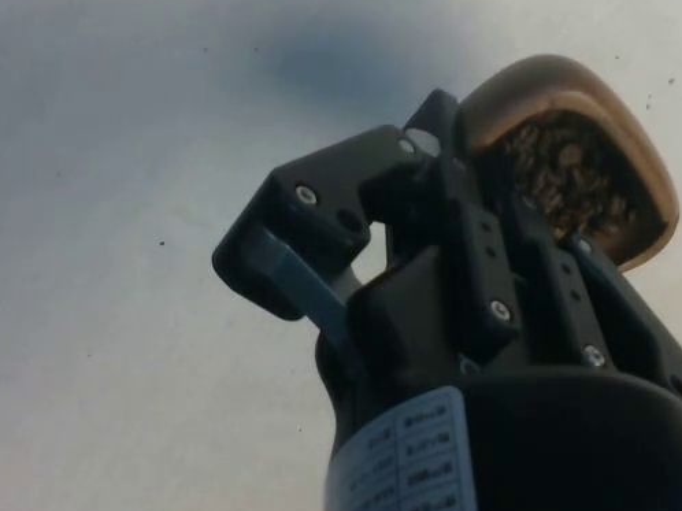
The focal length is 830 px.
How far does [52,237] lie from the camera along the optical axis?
1.162 ft

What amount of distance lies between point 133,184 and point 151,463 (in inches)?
6.86

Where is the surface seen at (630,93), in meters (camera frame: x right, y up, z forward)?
(0.126, 0.071, 0.366)

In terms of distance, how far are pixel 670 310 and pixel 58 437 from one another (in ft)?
1.076

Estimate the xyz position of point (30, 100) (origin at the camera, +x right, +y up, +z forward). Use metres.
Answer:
(-0.117, 0.058, 0.317)

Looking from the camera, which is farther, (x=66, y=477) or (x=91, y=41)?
(x=66, y=477)

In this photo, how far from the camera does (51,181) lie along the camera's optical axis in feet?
1.111

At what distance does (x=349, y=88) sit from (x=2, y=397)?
22.4 cm

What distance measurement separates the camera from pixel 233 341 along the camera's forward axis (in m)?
0.407

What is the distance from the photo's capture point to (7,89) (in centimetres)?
31.3

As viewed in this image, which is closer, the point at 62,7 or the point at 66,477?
the point at 62,7

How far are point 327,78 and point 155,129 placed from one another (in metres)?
0.072

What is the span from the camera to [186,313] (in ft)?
1.286

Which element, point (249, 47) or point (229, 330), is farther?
point (229, 330)

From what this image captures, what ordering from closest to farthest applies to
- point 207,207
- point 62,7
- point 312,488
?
1. point 62,7
2. point 207,207
3. point 312,488

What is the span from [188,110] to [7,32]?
2.74 inches

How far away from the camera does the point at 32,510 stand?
0.451m

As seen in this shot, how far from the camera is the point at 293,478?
0.477 meters

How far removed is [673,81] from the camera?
0.366m

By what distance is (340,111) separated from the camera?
34.4cm

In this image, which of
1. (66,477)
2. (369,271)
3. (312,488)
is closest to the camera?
(369,271)

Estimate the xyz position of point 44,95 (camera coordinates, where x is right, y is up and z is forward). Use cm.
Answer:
(-11.2, 6.0, 31.7)

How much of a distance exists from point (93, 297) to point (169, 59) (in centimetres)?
12.0
